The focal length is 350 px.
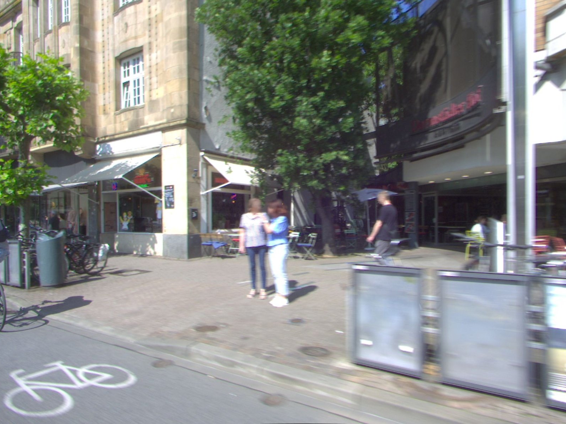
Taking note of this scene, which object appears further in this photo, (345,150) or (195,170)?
(195,170)

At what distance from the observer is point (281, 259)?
5.44 m

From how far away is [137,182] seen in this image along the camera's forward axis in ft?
44.2

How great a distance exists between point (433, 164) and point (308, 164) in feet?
15.6

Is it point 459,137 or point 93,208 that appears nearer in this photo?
point 459,137

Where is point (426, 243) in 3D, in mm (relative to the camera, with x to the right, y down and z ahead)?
(6355, 1359, 14976)

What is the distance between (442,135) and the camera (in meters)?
10.1

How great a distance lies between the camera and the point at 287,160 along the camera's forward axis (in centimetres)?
996

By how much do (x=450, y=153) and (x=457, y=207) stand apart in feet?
37.1

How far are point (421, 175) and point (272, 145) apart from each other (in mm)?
5492

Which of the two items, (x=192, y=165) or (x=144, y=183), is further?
(x=144, y=183)

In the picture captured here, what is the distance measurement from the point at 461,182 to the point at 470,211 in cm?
939

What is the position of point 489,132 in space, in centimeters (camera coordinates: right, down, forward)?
(488, -181, 800)

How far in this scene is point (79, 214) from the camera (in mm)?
15225

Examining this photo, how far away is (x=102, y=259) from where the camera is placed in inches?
346

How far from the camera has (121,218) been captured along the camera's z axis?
1375 centimetres

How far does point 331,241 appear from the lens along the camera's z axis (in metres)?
11.8

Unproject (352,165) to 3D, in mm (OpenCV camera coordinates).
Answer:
(2306, -1480, 11373)

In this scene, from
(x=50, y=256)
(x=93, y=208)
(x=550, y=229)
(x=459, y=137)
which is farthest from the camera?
(x=93, y=208)

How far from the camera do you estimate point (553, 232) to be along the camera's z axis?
356 inches

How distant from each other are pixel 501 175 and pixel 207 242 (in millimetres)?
9909

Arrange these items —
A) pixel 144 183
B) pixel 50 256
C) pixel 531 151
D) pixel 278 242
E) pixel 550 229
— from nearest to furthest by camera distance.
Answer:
pixel 278 242
pixel 531 151
pixel 50 256
pixel 550 229
pixel 144 183

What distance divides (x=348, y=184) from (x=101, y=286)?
709cm
